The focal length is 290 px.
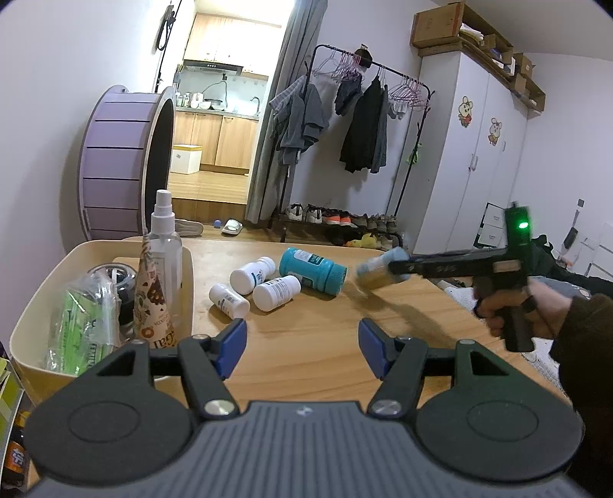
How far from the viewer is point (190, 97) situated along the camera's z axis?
306.7cm

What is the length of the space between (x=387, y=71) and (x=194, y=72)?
2.623m

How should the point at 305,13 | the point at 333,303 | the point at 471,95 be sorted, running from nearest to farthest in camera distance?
the point at 333,303 < the point at 305,13 < the point at 471,95

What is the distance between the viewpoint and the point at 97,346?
158 millimetres

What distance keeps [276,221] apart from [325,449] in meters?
2.090

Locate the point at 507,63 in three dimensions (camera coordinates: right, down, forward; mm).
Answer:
(1820, -1724, 1600)

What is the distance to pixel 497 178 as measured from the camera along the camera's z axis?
84.85 inches

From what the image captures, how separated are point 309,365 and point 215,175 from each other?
10.616ft

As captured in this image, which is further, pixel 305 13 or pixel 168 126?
pixel 305 13

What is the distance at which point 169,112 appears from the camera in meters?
1.258

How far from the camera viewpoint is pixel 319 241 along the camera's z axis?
7.298ft

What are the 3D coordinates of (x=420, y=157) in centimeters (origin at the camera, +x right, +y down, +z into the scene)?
(96.0, -81.5, 211.1)

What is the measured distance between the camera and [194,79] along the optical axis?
3.078 meters

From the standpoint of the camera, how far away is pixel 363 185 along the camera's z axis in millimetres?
2334

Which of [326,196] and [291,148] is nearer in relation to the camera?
[291,148]

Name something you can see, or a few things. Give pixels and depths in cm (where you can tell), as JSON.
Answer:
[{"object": "white wardrobe", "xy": [471, 153], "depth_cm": 197.3}, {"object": "small kitchen", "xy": [220, 110], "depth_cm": 309.5}, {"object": "clothes rack", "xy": [397, 72]}]

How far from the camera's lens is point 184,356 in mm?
86

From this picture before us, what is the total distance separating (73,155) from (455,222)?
2.654 metres
